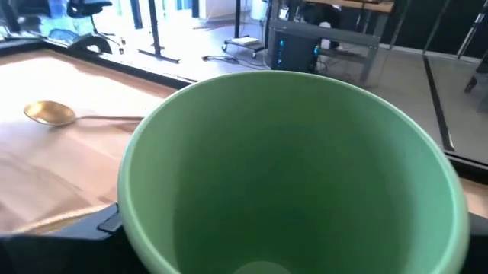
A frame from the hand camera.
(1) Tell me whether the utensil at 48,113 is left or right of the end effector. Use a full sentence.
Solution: Relative to my fingers, the utensil at 48,113 is on my left.
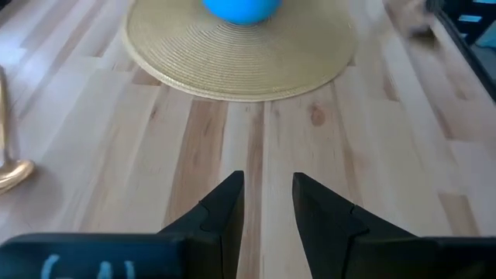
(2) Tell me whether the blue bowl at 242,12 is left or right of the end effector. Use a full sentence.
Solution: Relative to my fingers, the blue bowl is on my left.
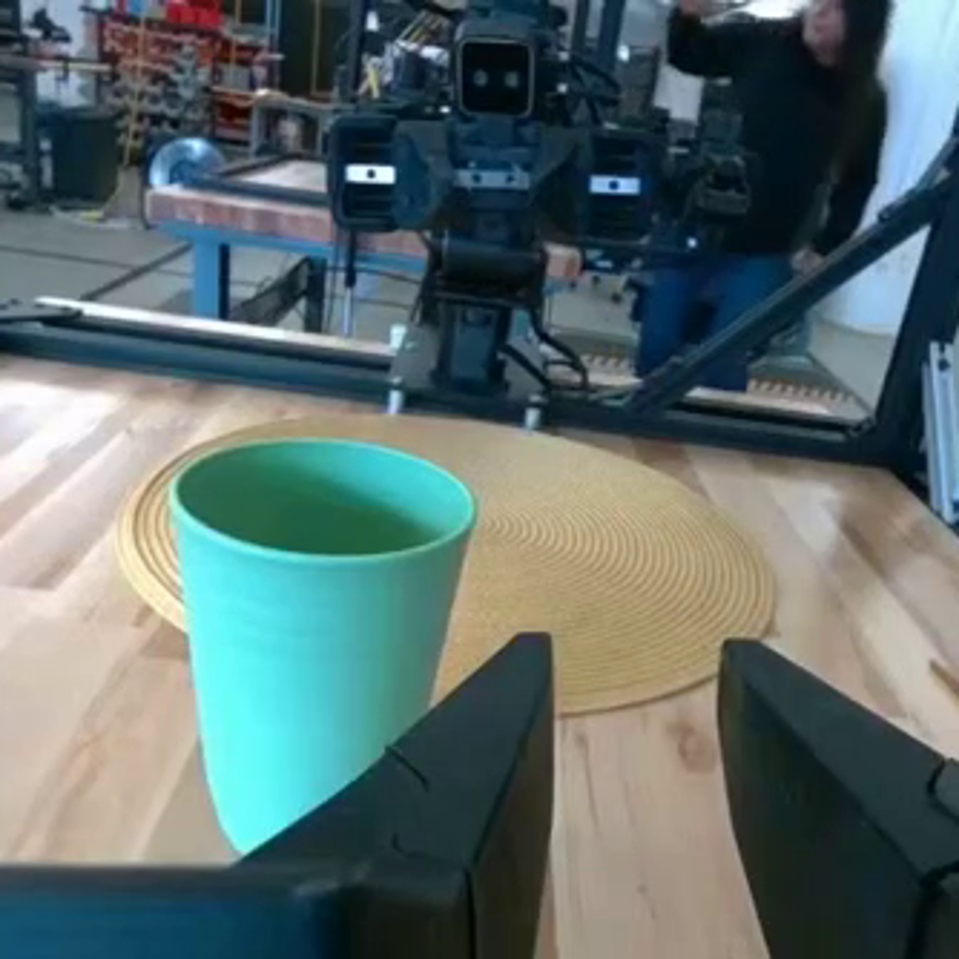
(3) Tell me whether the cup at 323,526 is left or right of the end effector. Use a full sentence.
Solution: Relative to my fingers, the cup at 323,526 is on my left.
